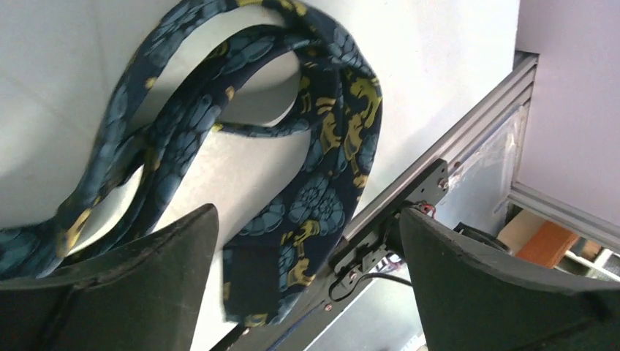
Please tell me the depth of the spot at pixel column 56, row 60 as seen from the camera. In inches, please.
5.8in
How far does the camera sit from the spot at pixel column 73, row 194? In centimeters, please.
16.0cm
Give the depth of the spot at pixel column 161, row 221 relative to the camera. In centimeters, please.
21.6cm
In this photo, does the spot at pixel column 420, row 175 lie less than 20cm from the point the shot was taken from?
No
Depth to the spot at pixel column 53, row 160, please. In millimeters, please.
163mm
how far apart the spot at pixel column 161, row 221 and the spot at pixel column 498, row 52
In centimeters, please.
41.1cm
